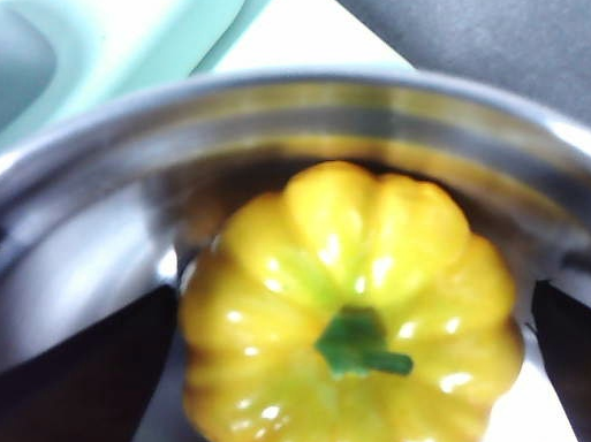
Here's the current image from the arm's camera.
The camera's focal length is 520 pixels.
The separation between the fingertips and the yellow-orange pumpkin measures 2cm.
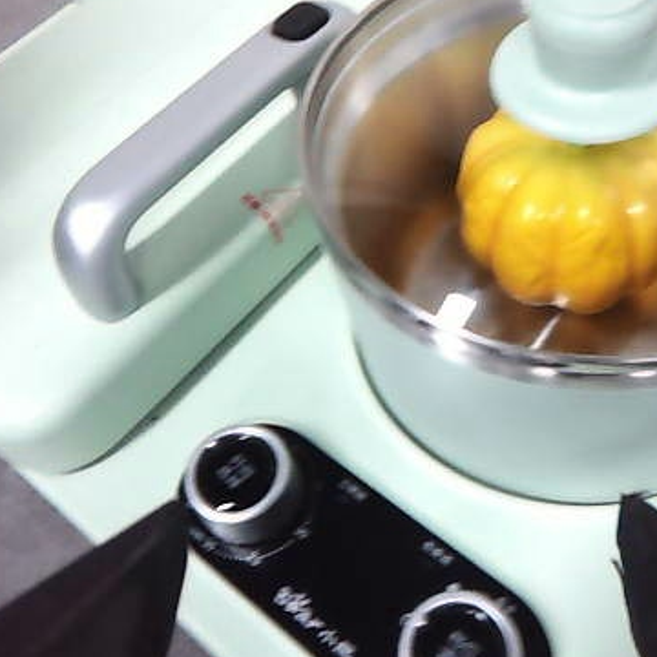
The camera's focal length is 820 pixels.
The separation between the fingertips and the pumpkin at (x=575, y=221) measures 16cm.
